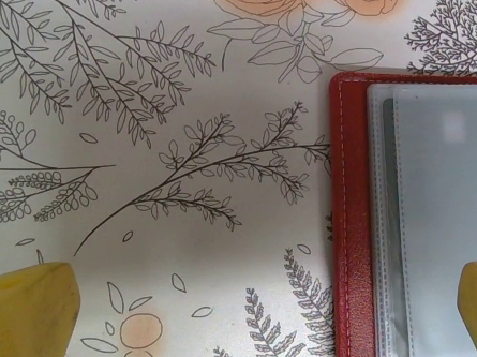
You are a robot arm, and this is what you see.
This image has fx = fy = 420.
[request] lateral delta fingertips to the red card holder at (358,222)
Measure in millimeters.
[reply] 26 millimeters right.
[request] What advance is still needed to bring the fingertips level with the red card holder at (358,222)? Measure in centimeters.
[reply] Estimated 4.4 centimeters.
